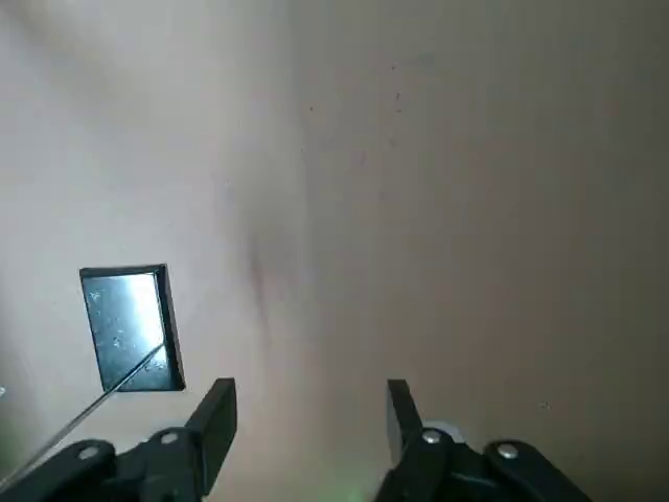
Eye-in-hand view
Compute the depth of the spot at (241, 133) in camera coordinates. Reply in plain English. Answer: Measured from the camera, the spot at (241, 133) is 566mm away.
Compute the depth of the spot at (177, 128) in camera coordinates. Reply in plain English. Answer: Measured from the camera, the spot at (177, 128) is 569mm away.
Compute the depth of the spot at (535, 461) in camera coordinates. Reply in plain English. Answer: Measured from the camera, the spot at (535, 461) is 95mm away.
